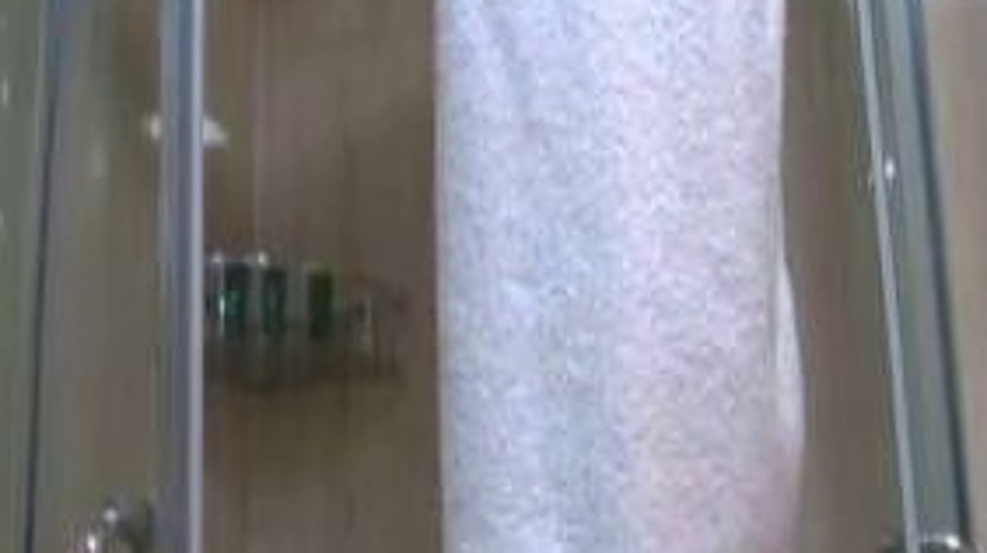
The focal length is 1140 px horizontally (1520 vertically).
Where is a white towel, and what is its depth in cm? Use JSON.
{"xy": [621, 386], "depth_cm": 47.8}
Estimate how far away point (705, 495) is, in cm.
48.0
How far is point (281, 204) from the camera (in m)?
1.51
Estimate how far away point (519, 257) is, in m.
0.49
